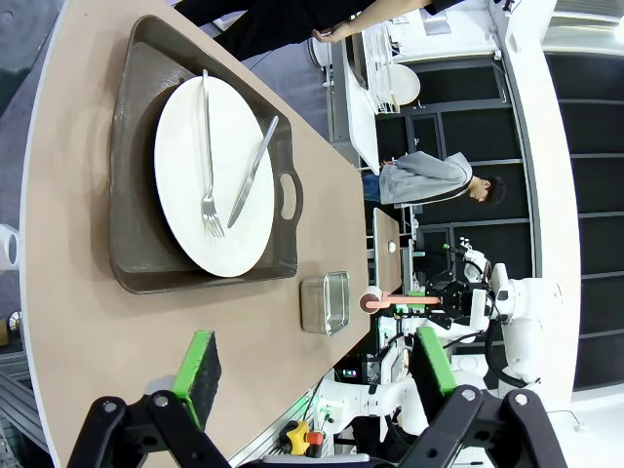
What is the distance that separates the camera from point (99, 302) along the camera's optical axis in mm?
273

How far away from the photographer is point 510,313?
64.5cm

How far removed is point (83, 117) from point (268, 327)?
16.44 inches

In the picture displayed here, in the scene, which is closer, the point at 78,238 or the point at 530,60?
the point at 78,238

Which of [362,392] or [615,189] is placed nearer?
[362,392]

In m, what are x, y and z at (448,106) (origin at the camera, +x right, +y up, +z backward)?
(1.739, 1.682, -4.059)

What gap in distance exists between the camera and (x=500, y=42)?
137.51 inches

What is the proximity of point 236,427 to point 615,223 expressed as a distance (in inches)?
174.12

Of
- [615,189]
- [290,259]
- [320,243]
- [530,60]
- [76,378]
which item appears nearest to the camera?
[76,378]

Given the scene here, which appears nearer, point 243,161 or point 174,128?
point 174,128

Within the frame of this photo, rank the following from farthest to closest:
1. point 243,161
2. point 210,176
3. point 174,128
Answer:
point 243,161, point 210,176, point 174,128

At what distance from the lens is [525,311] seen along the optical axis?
64.5cm

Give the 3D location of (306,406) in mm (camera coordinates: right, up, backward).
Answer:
(-13, -522, -1030)

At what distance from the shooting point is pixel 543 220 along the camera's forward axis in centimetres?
331.1

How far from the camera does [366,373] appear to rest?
6.930ft

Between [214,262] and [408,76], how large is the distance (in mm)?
1851

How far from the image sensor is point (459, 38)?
12.077ft

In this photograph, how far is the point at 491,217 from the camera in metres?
3.789

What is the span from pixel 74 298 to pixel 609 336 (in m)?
4.714

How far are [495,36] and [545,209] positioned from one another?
222.4 cm

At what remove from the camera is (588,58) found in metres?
3.031

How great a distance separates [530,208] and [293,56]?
9.925 feet

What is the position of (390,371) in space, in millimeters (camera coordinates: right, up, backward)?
(558, -928, -2328)
